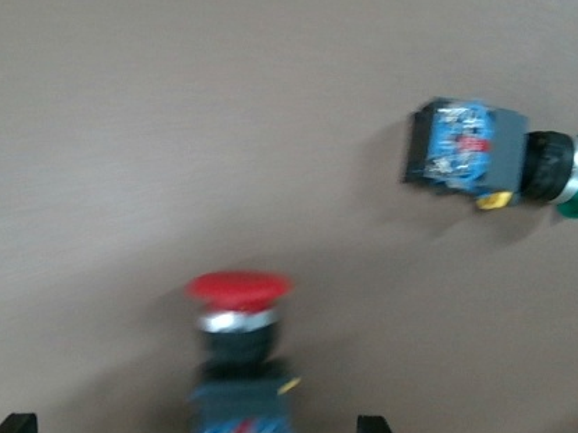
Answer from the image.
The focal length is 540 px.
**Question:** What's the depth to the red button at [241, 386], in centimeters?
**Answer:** around 20.3 centimeters

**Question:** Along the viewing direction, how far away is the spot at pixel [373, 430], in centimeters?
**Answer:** around 14.1 centimeters

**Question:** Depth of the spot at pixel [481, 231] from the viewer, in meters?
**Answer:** around 0.249 meters

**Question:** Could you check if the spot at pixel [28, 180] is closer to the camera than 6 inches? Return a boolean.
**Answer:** false

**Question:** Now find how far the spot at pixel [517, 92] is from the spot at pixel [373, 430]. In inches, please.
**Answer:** around 7.0 inches

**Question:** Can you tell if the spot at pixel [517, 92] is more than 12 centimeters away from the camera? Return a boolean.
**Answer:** true

